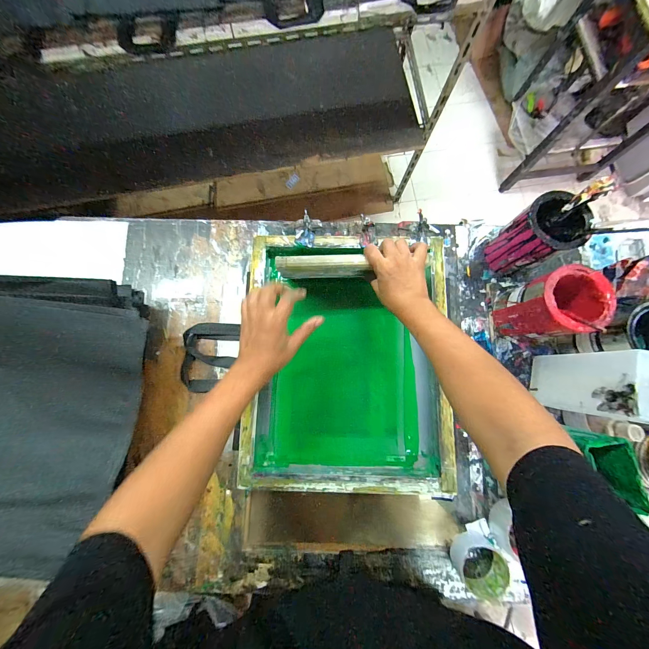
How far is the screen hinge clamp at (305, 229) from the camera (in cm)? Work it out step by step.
Opposite edges: (305, 209), (298, 245)
Real size ≈ 7.6 cm
Size in pixels = √((305 - 298)² + (245 - 209)²) = 37 px
Focal length ≈ 270 px
Depth = focal length · real size / size in pixels = 270 · 7.6 / 37 = 55.5 cm
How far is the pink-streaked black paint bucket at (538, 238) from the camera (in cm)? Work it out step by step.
Opposite edges: (483, 254), (592, 213)
Real size ≈ 23.2 cm
Size in pixels = √((592 - 483)² + (254 - 213)²) = 116 px
Depth = focal length · real size / size in pixels = 270 · 23.2 / 116 = 54.0 cm
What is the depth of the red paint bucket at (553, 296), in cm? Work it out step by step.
Opposite edges: (492, 311), (616, 304)
Real size ≈ 23.1 cm
Size in pixels = √((616 - 492)² + (311 - 304)²) = 124 px
Depth = focal length · real size / size in pixels = 270 · 23.1 / 124 = 50.3 cm
